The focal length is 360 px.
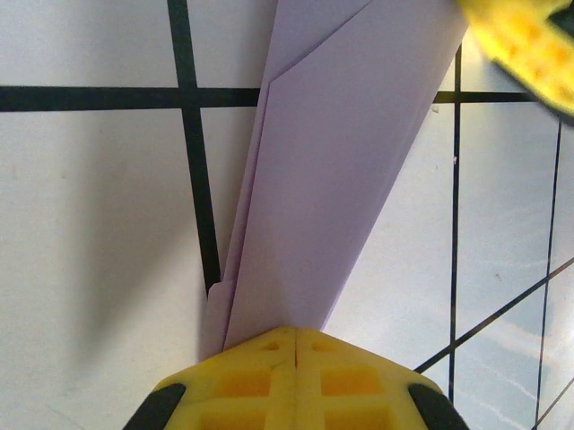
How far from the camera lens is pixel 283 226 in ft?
0.29

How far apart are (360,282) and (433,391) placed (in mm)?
48

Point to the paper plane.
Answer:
(341,179)

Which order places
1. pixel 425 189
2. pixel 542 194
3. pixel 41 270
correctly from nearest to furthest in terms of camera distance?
pixel 41 270, pixel 425 189, pixel 542 194

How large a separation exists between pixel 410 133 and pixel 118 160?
8.6 centimetres

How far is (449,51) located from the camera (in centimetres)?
11.7

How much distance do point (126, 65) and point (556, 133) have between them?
208 millimetres

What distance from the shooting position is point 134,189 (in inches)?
2.67

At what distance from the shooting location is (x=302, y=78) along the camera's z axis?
8.4 centimetres

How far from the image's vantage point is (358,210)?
0.341 feet

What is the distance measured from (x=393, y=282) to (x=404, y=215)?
0.075ft

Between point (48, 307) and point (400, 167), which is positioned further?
point (400, 167)

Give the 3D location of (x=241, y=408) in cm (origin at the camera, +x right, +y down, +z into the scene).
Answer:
(-0.7, 3.2, 5.8)

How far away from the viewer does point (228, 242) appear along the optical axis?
0.08 m

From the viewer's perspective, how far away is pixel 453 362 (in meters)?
0.15

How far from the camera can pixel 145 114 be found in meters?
0.07

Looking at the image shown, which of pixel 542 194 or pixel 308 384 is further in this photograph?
pixel 542 194

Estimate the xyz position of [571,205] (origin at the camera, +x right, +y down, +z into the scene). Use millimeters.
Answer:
(172, -7, 211)
